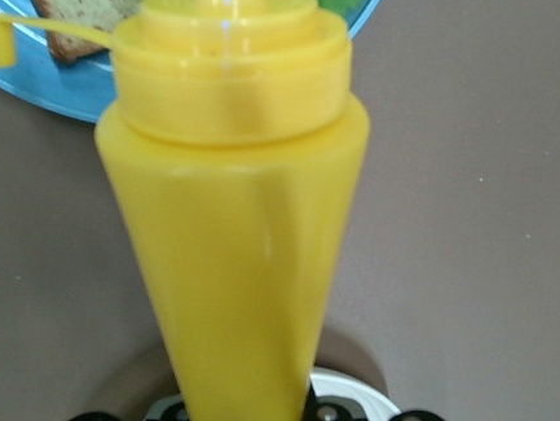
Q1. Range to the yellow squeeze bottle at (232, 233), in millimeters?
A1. Roughly 78 mm from the viewpoint.

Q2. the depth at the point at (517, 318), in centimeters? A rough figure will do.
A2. About 32 cm from the camera.

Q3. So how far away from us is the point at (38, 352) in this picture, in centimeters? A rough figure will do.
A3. The point at (38, 352) sits about 26 cm away.

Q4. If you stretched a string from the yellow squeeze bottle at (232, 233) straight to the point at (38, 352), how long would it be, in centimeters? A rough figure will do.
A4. ~23 cm

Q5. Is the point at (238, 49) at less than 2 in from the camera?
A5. No.

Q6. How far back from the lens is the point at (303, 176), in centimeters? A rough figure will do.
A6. 8 cm from the camera.

